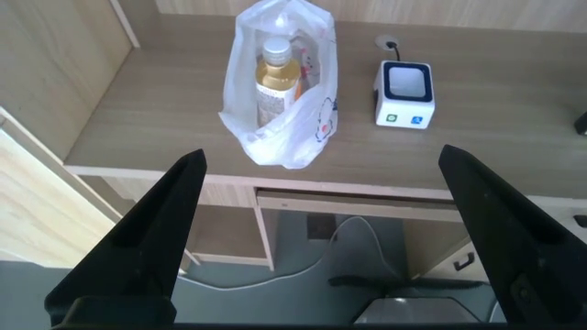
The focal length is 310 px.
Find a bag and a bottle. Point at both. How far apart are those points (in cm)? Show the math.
Bag: at (284, 143), depth ~ 42.0 cm
Bottle: at (278, 67), depth ~ 42.0 cm
Gap across the image ~ 10.6 cm
Depth gap = 42.0 - 42.0 = 0.0 cm
Straight-line distance = sqrt(gap across the image**2 + depth gap**2) = sqrt(10.6**2 + 0.0**2) = 10.6 cm
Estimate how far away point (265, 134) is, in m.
0.40
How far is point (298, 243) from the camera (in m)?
1.16
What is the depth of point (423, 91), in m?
0.53
